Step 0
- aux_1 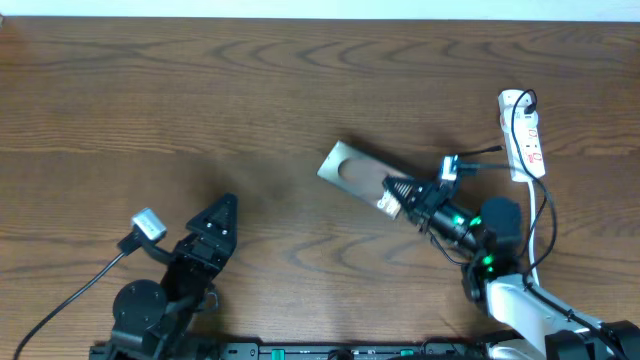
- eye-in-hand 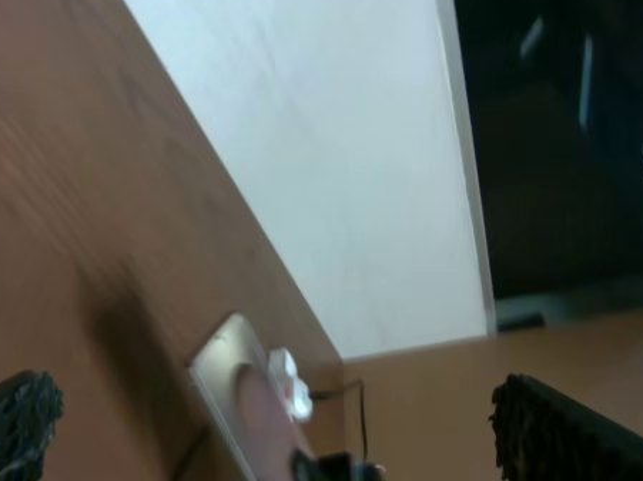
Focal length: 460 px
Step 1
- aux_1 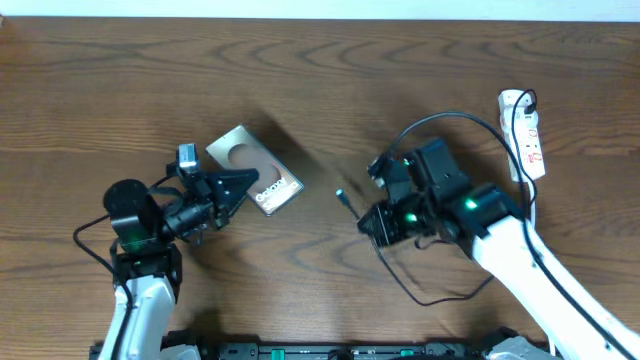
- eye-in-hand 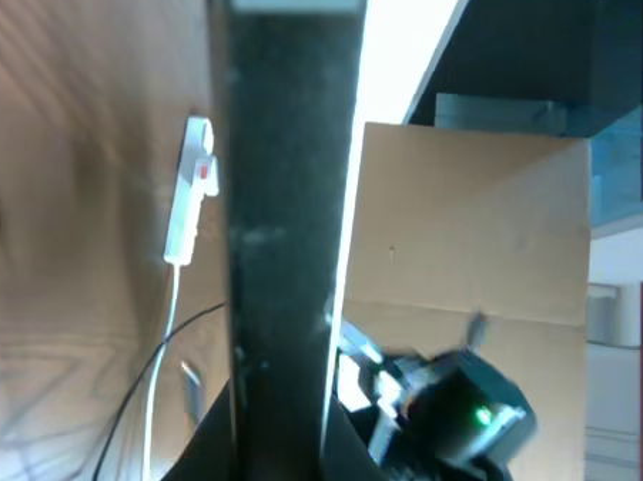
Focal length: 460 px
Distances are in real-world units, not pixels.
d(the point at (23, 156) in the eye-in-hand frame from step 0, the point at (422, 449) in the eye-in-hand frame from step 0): 36 inches
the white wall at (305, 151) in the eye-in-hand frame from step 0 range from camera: 28 inches
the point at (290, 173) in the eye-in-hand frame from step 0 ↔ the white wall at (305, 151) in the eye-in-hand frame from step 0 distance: 2 inches
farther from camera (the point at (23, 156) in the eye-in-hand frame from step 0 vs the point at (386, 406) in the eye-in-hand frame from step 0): The point at (386, 406) in the eye-in-hand frame from step 0
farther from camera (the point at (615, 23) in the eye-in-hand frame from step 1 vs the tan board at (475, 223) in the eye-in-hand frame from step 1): The point at (615, 23) in the eye-in-hand frame from step 1
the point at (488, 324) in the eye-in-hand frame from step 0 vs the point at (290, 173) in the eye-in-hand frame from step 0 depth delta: 14 inches
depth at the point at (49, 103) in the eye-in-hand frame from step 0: 15 inches
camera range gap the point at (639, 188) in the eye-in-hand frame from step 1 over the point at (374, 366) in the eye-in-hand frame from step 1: 108 inches
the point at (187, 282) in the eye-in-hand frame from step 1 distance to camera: 29 inches
